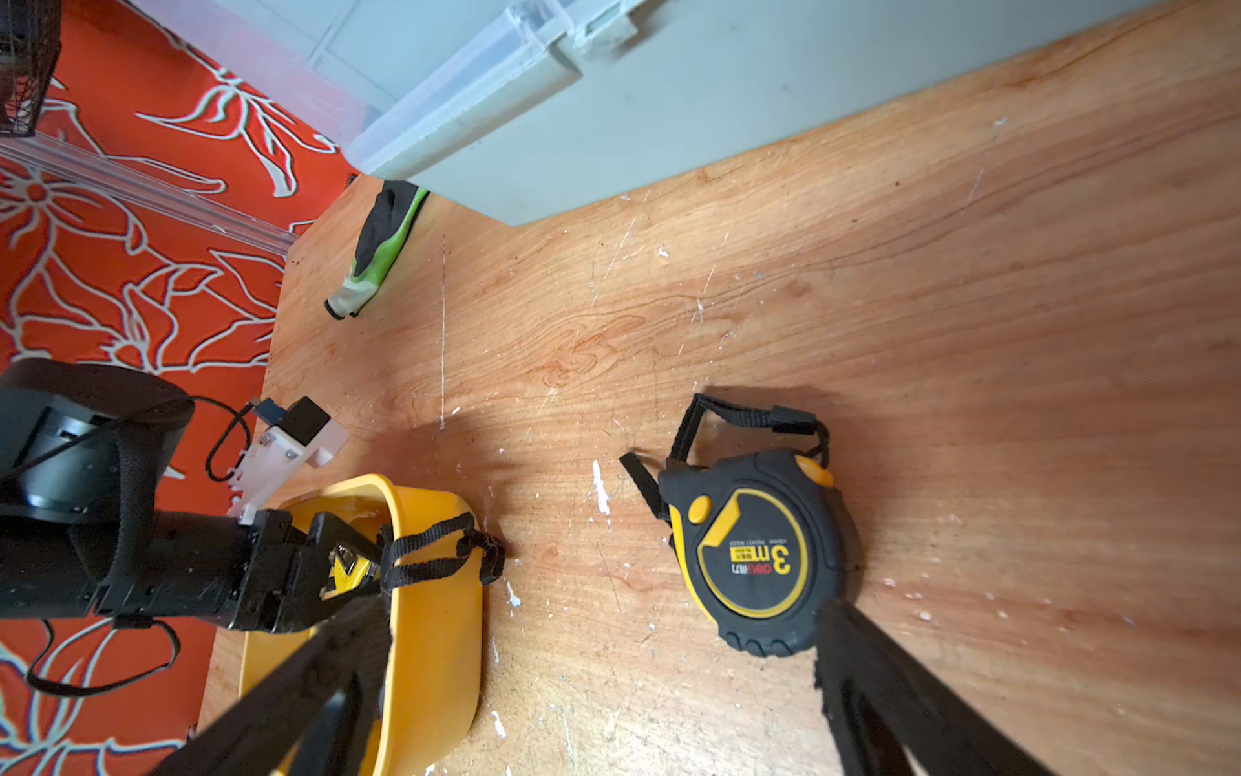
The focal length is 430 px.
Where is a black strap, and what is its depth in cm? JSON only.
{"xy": [398, 575], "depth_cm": 22.4}
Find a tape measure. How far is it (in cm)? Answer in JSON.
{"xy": [764, 542], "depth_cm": 14.5}
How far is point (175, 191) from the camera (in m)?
0.70
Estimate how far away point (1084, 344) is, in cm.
13.2
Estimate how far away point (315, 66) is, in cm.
21.1
